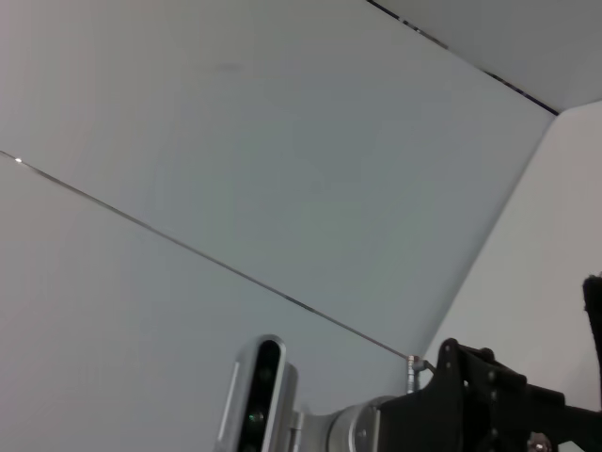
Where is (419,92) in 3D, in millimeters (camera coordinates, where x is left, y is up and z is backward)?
(-154, 186, -791)

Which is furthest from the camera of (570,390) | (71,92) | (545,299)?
(71,92)

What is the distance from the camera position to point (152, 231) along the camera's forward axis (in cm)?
75.5

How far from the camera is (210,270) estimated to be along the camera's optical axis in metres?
0.767

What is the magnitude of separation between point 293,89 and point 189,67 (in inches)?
5.44

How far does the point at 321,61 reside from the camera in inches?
30.32

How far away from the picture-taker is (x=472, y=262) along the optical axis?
0.817 meters

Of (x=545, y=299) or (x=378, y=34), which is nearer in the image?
(x=545, y=299)

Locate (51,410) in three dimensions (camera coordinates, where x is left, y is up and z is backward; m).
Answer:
(0.334, -0.238, -0.750)

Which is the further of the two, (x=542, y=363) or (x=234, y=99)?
(x=234, y=99)

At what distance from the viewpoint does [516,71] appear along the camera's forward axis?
29.91 inches

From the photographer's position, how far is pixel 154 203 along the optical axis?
29.63 inches

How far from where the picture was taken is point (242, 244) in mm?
772

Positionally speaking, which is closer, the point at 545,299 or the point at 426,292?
the point at 545,299

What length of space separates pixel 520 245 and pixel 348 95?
0.977 feet

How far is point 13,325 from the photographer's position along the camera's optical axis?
2.418 feet

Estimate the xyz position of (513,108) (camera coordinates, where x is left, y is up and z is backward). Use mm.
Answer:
(-290, 167, -810)

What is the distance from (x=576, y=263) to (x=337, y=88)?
14.82 inches

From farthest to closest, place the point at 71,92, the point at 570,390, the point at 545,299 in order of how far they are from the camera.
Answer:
1. the point at 71,92
2. the point at 545,299
3. the point at 570,390

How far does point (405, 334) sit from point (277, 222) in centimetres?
24.3

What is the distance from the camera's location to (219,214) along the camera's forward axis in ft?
2.509

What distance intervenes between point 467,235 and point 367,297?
0.549ft

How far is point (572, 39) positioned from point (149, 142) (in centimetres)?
52.0
